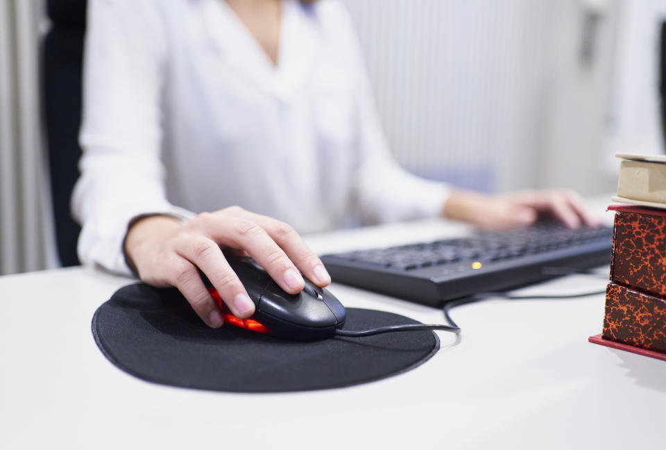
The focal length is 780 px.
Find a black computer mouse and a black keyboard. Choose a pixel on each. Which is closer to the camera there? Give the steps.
Black computer mouse: at (282, 305), depth ≈ 50.3 cm
Black keyboard: at (473, 262), depth ≈ 65.9 cm
Comparison: 50.3 < 65.9
Answer: black computer mouse
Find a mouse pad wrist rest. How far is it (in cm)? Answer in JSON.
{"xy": [241, 353], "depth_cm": 48.3}
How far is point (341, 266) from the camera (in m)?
0.669
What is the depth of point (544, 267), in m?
0.690
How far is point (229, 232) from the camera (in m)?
0.559
